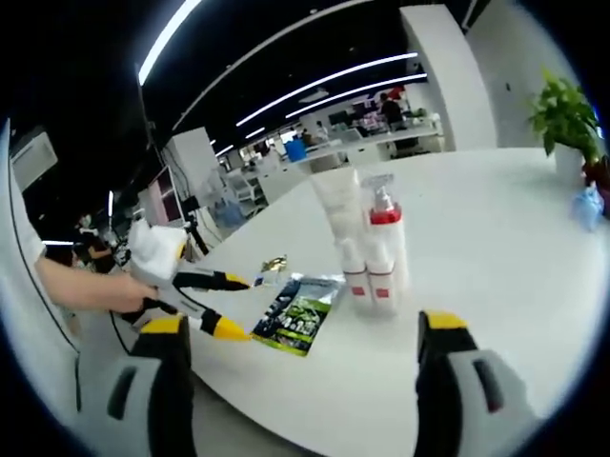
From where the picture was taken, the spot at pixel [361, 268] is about 21.2 centimetres away.
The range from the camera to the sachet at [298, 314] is 29.3 centimetres.
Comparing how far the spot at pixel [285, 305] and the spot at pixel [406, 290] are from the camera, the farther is the spot at pixel [285, 305].
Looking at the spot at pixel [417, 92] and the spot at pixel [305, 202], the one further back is the spot at pixel [417, 92].
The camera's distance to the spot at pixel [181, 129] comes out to 392.8 centimetres.
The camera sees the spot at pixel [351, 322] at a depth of 24.8 centimetres.
